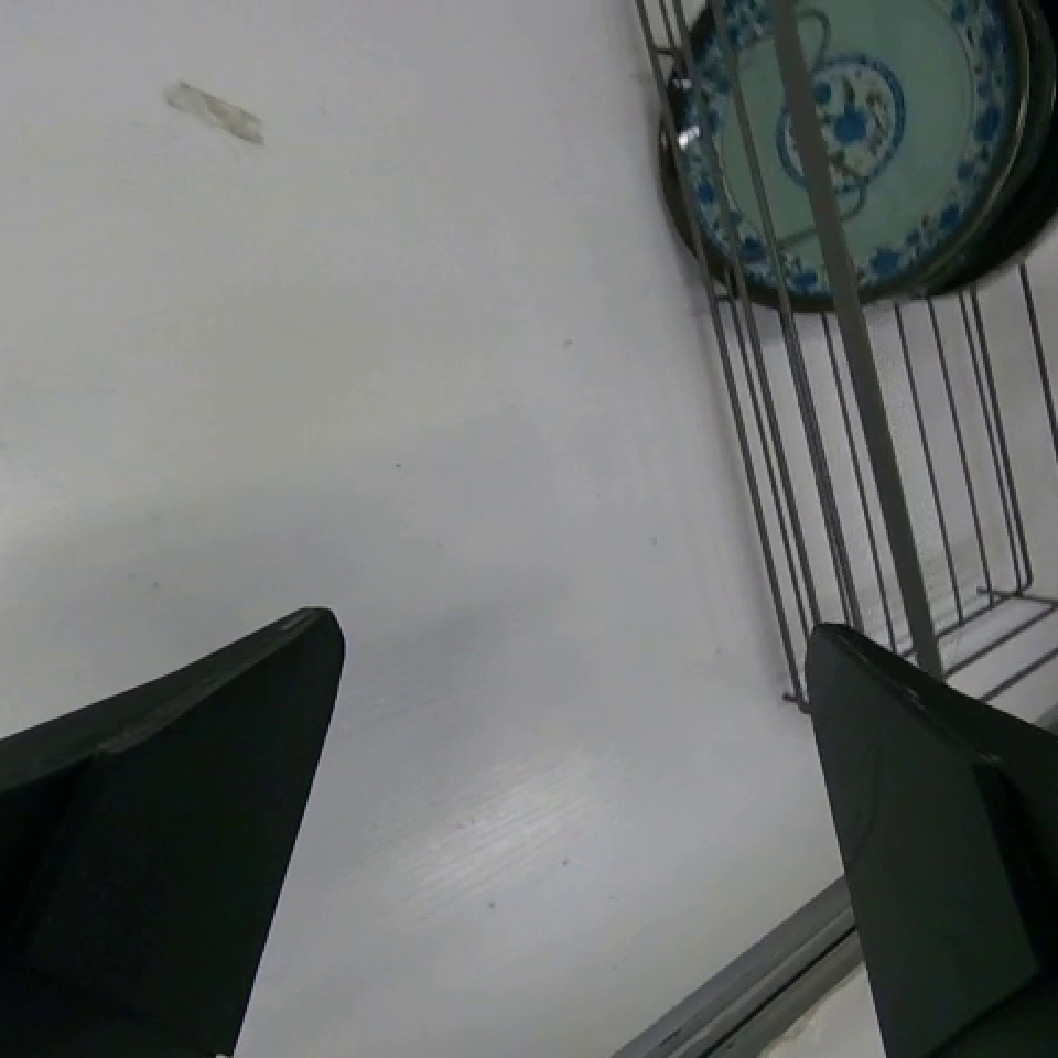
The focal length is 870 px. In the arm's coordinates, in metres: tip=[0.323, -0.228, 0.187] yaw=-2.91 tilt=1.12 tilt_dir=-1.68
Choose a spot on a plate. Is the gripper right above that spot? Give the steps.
Plate: at (920, 78)
Where the gripper would land: (288, 638)
Gap right in the image ≈ 0.192 m
Gap up in the image ≈ 0.218 m
Image right, in the arm's axes = (cos(yaw), sin(yaw)) = (cos(-2.91), sin(-2.91)) = (-0.973, -0.230)
Image up, in the arm's axes = (-sin(yaw), cos(yaw)) = (0.230, -0.973)
Move = gap right × image right + gap up × image up = 0.192 × (-0.973, -0.230) + 0.218 × (0.230, -0.973) = (-0.137, -0.256) m
Goal = tip + move = (0.323, -0.228) + (-0.137, -0.256) = (0.186, -0.484) m
Distance to move = √((-0.137)² + (-0.256)²) = 0.290 m
Lined up (within 0.02 m)? 0.290 ≥ 0.02, so no
